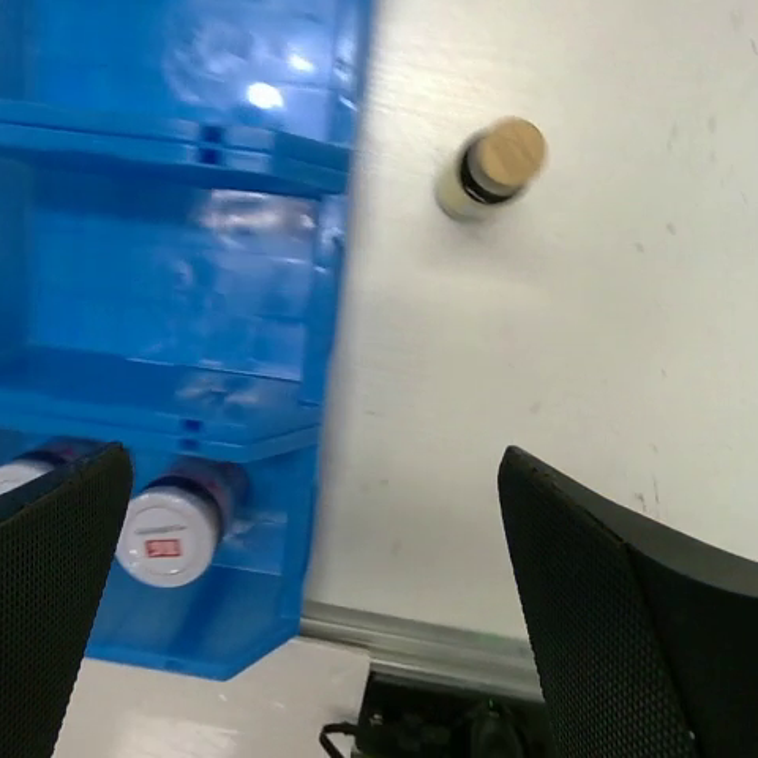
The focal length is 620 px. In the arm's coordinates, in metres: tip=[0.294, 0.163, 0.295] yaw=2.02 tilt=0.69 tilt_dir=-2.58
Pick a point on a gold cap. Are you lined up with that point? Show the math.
Gold cap: pixel (512, 150)
Spot straight below the gripper: (367, 331)
Offset right in the image ~ 0.067 m
Offset up in the image ~ 0.092 m
Image right, in the arm's axes = (cos(yaw), sin(yaw)) = (cos(2.02), sin(2.02)) = (-0.434, 0.901)
Image up, in the arm's axes = (-sin(yaw), cos(yaw)) = (-0.901, -0.434)
Move = offset right * image right + offset up * image up = 0.067 * (-0.434, 0.901) + 0.092 * (-0.901, -0.434) = (-0.112, 0.020) m
New position = tip + move = (0.294, 0.163) + (-0.112, 0.020) = (0.182, 0.183) m
Distance to move = sqrt((-0.112)**2 + 0.020**2) = 0.114 m
Lined up (within 0.02 m)? 0.114 >= 0.02, so no
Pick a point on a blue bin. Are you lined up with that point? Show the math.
Blue bin: pixel (111, 67)
Spot straight below the gripper: (367, 331)
Offset right in the image ~ -0.170 m
Offset up in the image ~ 0.171 m
Image right, in the arm's axes = (cos(yaw), sin(yaw)) = (cos(2.02), sin(2.02)) = (-0.434, 0.901)
Image up, in the arm's axes = (-sin(yaw), cos(yaw)) = (-0.901, -0.434)
Move = offset right * image right + offset up * image up = -0.170 * (-0.434, 0.901) + 0.171 * (-0.901, -0.434) = (-0.080, -0.227) m
New position = tip + move = (0.294, 0.163) + (-0.080, -0.227) = (0.214, -0.064) m
Distance to move = sqrt((-0.080)**2 + (-0.227)**2) = 0.241 m
Lined up (within 0.02 m)? 0.241 >= 0.02, so no
